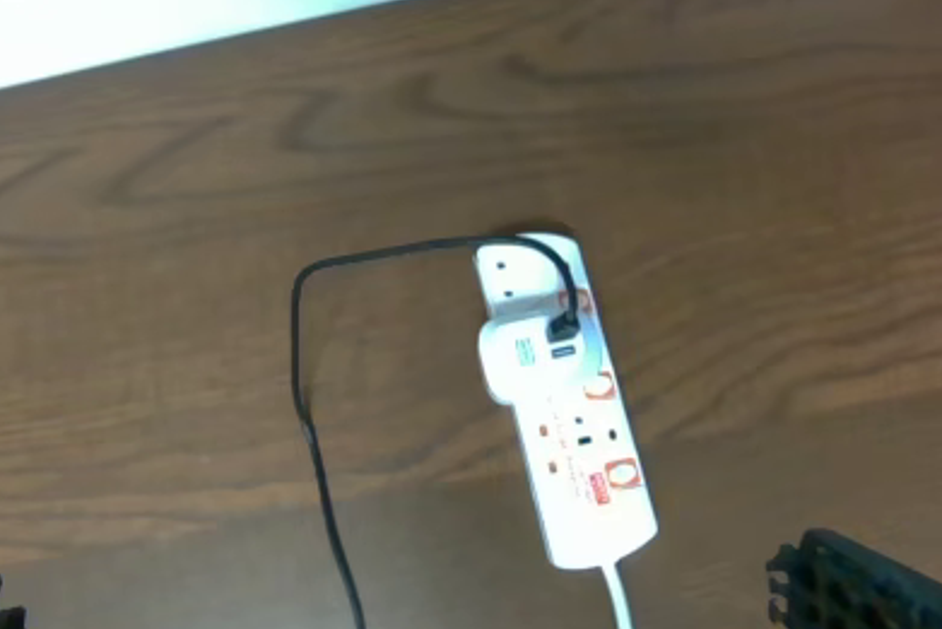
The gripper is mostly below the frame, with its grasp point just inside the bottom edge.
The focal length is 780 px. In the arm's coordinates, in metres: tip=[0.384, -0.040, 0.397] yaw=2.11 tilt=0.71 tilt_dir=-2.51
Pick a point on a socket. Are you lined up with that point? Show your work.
Socket: at (572, 413)
Where the gripper would land if it went straight down: (422, 572)
Gap right in the picture ~ 0.091 m
Gap up in the picture ~ 0.092 m
Picture right, in the arm's axes = (cos(yaw), sin(yaw)) = (cos(2.11), sin(2.11)) = (-0.513, 0.858)
Picture up, in the arm's axes = (-sin(yaw), cos(yaw)) = (-0.858, -0.513)
Move = gap right * picture right + gap up * picture up = 0.091 * (-0.513, 0.858) + 0.092 * (-0.858, -0.513) = (-0.126, 0.031) m
Target = tip + move = (0.384, -0.040) + (-0.126, 0.031) = (0.258, -0.009) m
Distance to move = sqrt((-0.126)**2 + 0.031**2) = 0.130 m
Lined up (within 0.02 m)? 0.130 >= 0.02, so no
